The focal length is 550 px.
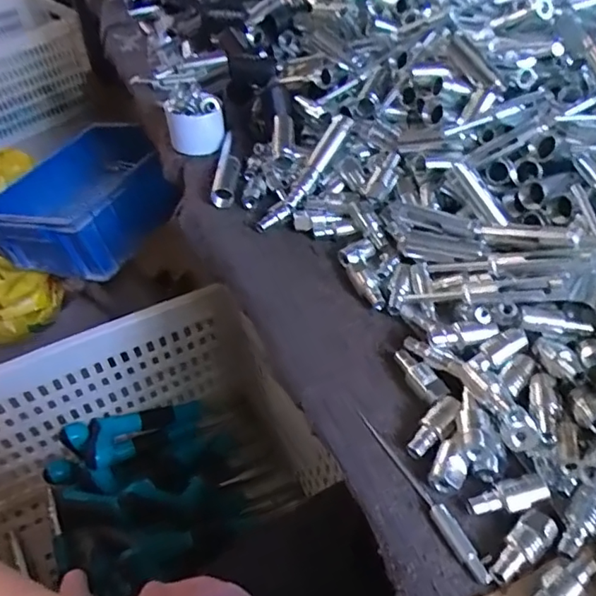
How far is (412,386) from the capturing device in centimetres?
41.9

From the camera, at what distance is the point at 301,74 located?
71.6 cm

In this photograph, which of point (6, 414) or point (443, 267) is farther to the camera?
point (6, 414)

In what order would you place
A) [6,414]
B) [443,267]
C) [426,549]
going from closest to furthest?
[426,549] → [443,267] → [6,414]

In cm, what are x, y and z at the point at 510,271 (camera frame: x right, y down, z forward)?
(16.8, -2.1, 43.1)

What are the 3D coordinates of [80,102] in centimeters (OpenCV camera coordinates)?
(-87.4, -78.8, 223.5)

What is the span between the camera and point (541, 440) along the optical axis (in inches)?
14.37

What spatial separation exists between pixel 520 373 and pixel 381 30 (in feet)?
1.530

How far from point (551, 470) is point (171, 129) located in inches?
21.17

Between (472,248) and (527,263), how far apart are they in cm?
4.9

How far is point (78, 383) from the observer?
0.882 metres

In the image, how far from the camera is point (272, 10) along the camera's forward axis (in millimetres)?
793

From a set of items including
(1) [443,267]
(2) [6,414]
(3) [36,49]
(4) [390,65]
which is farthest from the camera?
(3) [36,49]

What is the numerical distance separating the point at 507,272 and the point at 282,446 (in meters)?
0.665

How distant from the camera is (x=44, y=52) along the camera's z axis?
198.8 cm

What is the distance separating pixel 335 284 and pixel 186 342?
0.491m

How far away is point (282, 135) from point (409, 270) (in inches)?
8.44

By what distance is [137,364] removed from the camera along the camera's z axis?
0.921 meters

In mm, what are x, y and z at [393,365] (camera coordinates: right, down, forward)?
(77, 54, 439)

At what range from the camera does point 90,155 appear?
1170 mm

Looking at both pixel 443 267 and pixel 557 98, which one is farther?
pixel 557 98

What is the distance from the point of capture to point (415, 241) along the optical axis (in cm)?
49.1
